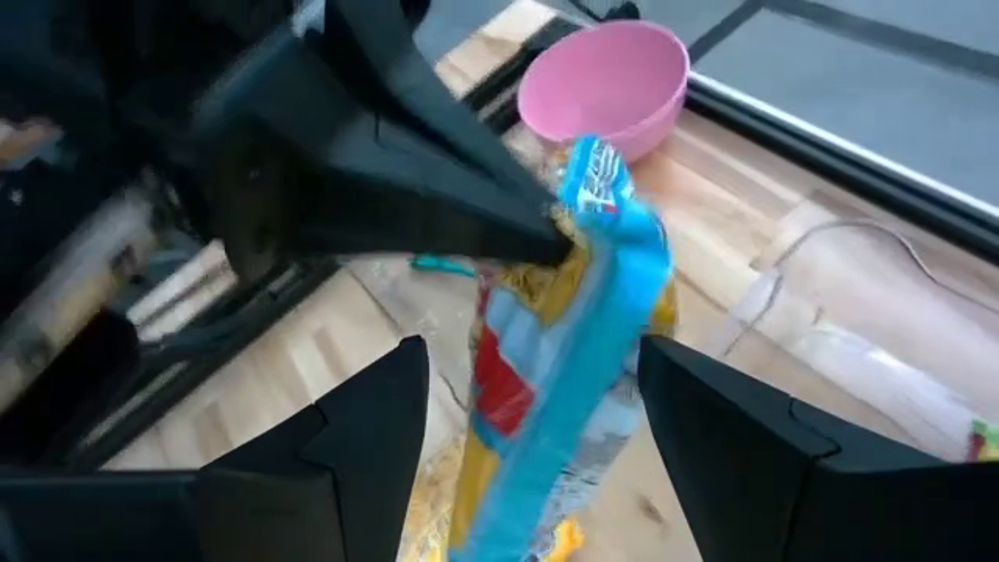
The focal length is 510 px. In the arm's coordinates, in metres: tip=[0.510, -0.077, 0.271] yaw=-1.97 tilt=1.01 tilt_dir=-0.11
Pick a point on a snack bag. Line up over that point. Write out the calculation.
Snack bag: at (570, 327)
Where the gripper would land: (552, 373)
Offset right in the image ≈ 0.006 m
Offset up in the image ≈ 0.009 m
Image right, in the arm's axes = (cos(yaw), sin(yaw)) = (cos(-1.97), sin(-1.97)) = (-0.389, -0.921)
Image up, in the arm's axes = (-sin(yaw), cos(yaw)) = (0.921, -0.389)
Move = offset right × image right + offset up × image up = 0.006 × (-0.389, -0.921) + 0.009 × (0.921, -0.389) = (0.006, -0.009) m
New position = tip + move = (0.510, -0.077) + (0.006, -0.009) = (0.516, -0.086) m
Length of the move = √(0.006² + (-0.009)²) = 0.011 m
Lined up before the move (within 0.02 m)? 0.011 < 0.02, so yes
